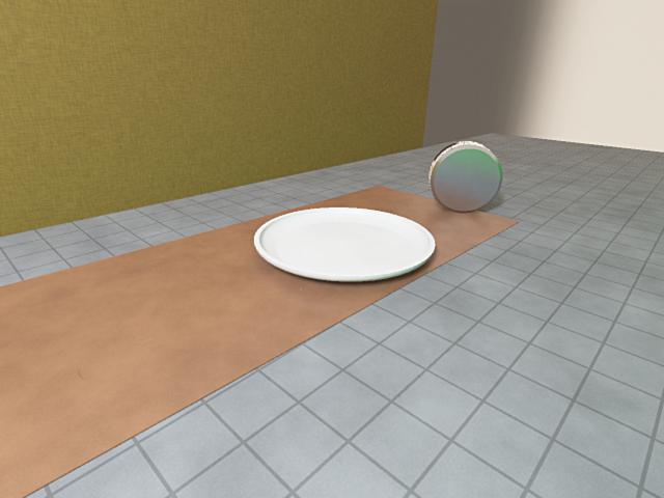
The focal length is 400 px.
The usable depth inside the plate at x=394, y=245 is 1.1 cm.
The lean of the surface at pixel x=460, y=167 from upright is 0°.
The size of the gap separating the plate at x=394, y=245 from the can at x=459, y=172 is 7.9 cm.
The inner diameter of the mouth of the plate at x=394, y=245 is 16.5 cm.
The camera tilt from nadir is 66°.
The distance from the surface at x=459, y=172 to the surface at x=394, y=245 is 15.2 cm.
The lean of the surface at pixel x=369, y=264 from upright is 90°.
